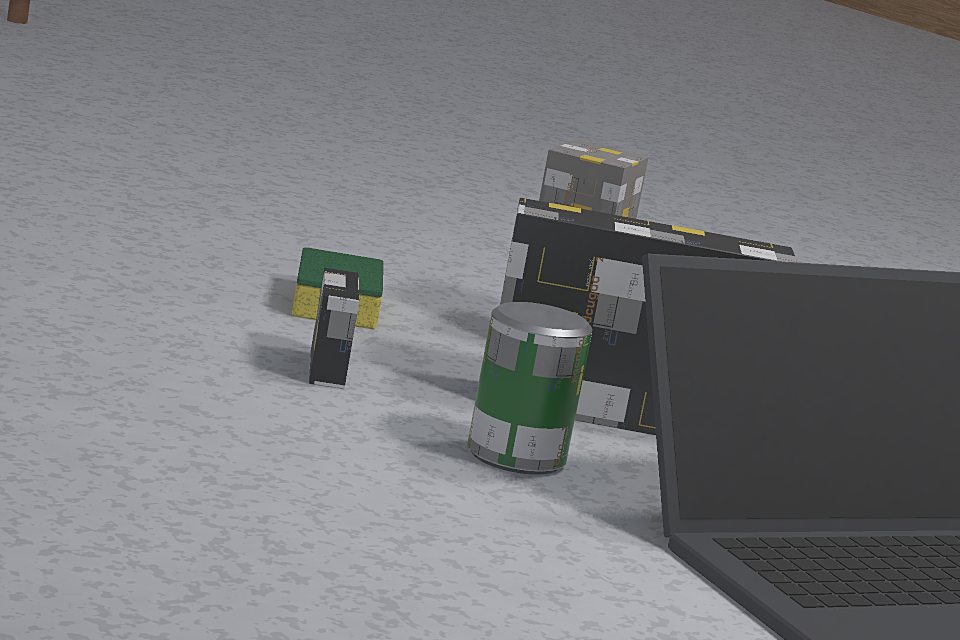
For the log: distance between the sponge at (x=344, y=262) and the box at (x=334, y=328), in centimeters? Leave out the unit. 26
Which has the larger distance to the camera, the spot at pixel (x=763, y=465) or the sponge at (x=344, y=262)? sponge at (x=344, y=262)
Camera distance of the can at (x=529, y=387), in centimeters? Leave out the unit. 158
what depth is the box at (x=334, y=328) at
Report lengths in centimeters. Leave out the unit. 171
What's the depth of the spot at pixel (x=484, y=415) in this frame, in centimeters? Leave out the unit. 161
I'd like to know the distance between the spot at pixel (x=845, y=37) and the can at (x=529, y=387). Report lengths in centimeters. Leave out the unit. 333
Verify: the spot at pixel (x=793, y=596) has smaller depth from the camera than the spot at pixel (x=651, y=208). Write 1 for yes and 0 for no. 1
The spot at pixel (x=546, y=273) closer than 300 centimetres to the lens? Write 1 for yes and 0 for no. 1
